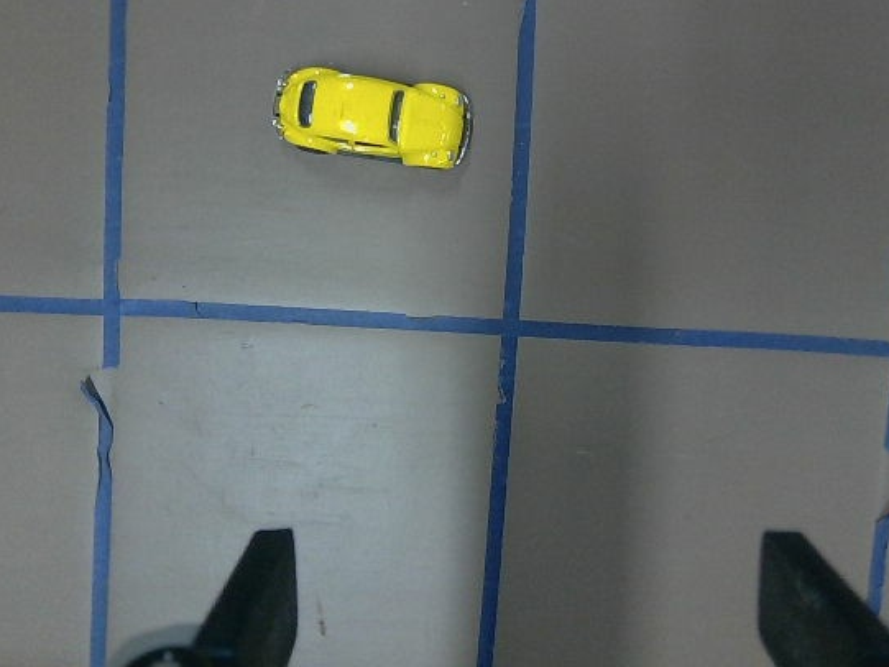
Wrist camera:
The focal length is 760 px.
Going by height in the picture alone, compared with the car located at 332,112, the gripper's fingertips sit lower.
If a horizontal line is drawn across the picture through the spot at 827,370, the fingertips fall below it.
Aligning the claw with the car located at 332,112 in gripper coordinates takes 86 mm left and 120 mm up.
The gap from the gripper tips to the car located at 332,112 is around 318 mm.
